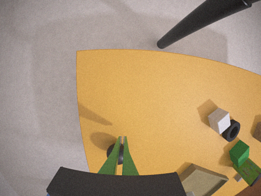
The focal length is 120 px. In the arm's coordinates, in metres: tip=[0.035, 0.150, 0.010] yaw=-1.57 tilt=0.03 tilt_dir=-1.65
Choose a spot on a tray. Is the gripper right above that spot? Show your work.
Tray: pixel (202, 181)
Where the gripper would land: (122, 130)
Offset right in the picture ≈ 0.240 m
Offset up in the picture ≈ -0.205 m
Picture right, in the arm's axes = (cos(yaw), sin(yaw)) = (cos(-1.57), sin(-1.57)) = (0.001, -1.000)
Picture up, in the arm's axes = (-sin(yaw), cos(yaw)) = (1.000, 0.001)
Move = offset right × picture right + offset up × picture up = 0.240 × (0.001, -1.000) + (-0.205) × (1.000, 0.001) = (-0.205, -0.240) m
New position = tip + move = (0.035, 0.150) + (-0.205, -0.240) = (-0.170, -0.090) m
Distance to move = √((-0.205)² + (-0.240)²) = 0.316 m
Lined up (within 0.02 m)? 0.316 ≥ 0.02, so no
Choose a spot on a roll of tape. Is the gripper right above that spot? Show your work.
Roll of tape: pixel (233, 131)
Where the gripper would land: (122, 130)
Offset right in the picture ≈ 0.276 m
Offset up in the picture ≈ -0.026 m
Picture right, in the arm's axes = (cos(yaw), sin(yaw)) = (cos(-1.57), sin(-1.57)) = (0.001, -1.000)
Picture up, in the arm's axes = (-sin(yaw), cos(yaw)) = (1.000, 0.001)
Move = offset right × picture right + offset up × picture up = 0.276 × (0.001, -1.000) + (-0.026) × (1.000, 0.001) = (-0.026, -0.276) m
New position = tip + move = (0.035, 0.150) + (-0.026, -0.276) = (0.009, -0.126) m
Distance to move = √((-0.026)² + (-0.276)²) = 0.277 m
Lined up (within 0.02 m)? 0.277 ≥ 0.02, so no
